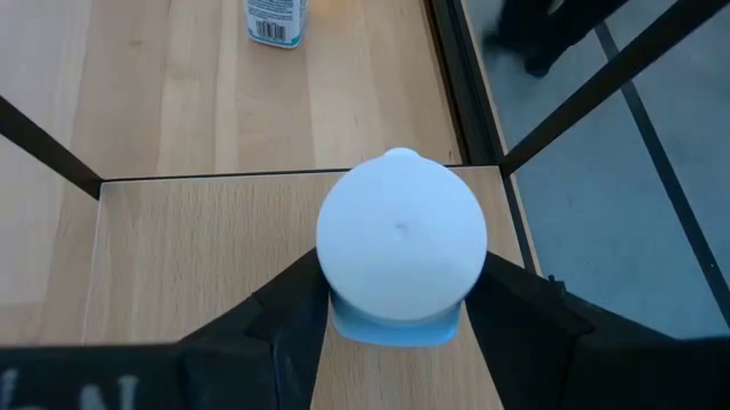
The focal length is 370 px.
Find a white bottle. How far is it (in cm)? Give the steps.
Location: (275, 32)
Opposite edges: (248, 24), (306, 24)
Size in the image = 306 - 248 = 58 px
True size ≈ 3.9 cm
Depth = focal length * true size / size in the image = 370 * 3.9 / 58 = 24.9 cm
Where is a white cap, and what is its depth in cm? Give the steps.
Location: (402, 226)
Opposite edges: (326, 276), (476, 201)
Size in the image = sqrt((476 - 326)^2 + (276 - 201)^2) = 168 px
True size ≈ 3.8 cm
Depth = focal length * true size / size in the image = 370 * 3.8 / 168 = 8.4 cm
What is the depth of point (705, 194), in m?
1.314
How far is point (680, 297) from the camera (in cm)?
115.0
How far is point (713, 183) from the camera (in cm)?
133.6
